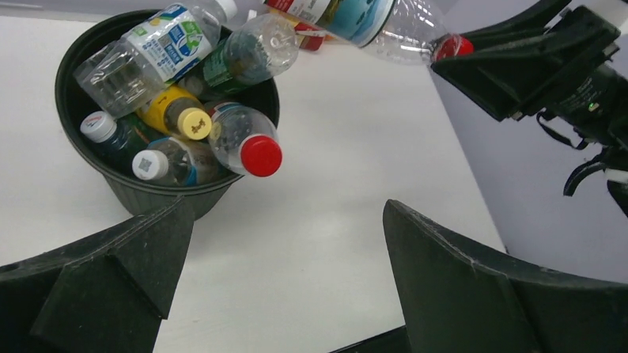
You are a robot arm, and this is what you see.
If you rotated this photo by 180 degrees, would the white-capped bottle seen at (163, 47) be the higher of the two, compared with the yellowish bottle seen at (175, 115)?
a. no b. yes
a.

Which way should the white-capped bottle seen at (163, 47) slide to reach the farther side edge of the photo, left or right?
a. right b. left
a.

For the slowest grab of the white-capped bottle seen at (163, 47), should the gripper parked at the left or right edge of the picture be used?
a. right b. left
a.

